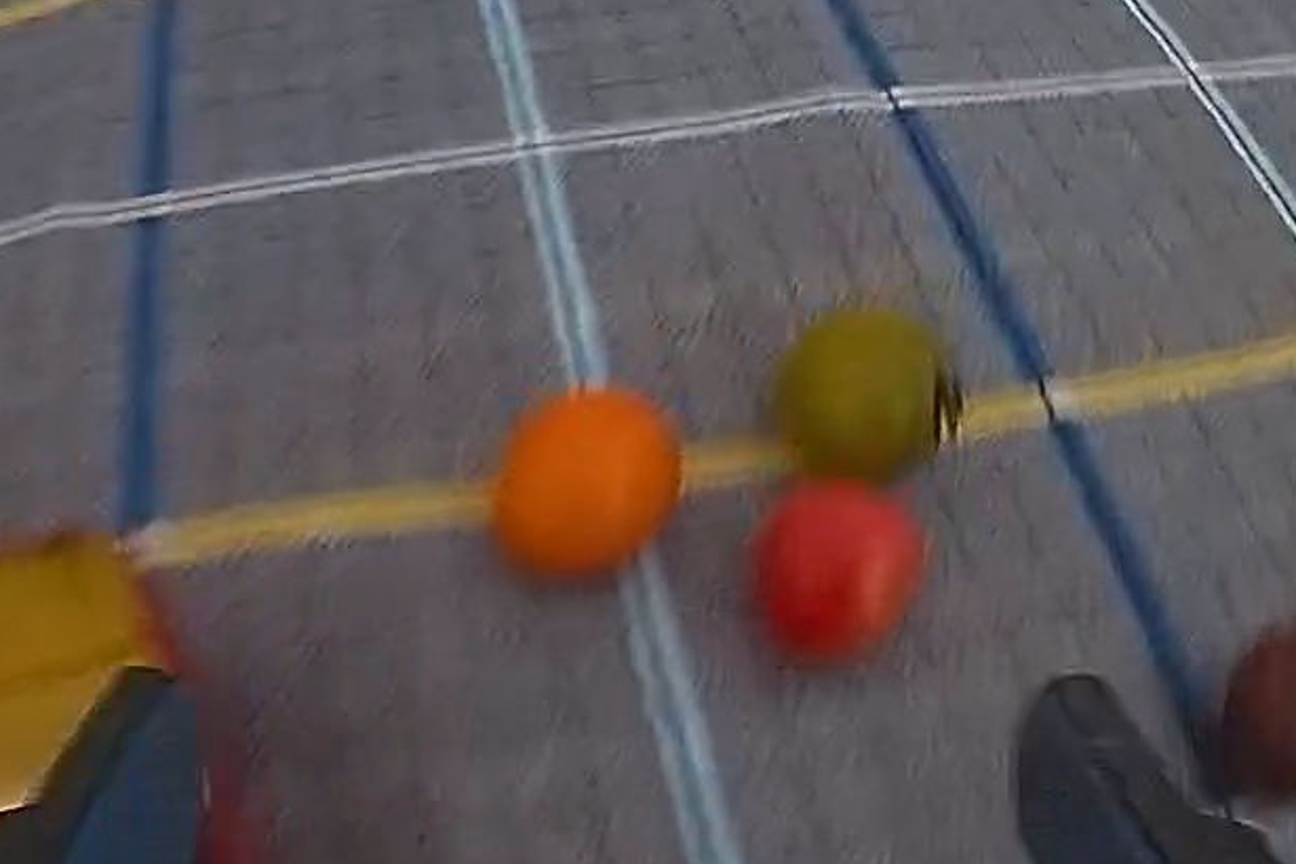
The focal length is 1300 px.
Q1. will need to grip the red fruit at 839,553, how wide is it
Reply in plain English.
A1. Approximately 3.3 centimeters.

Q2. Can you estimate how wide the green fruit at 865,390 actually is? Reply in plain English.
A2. 3.9 centimeters wide.

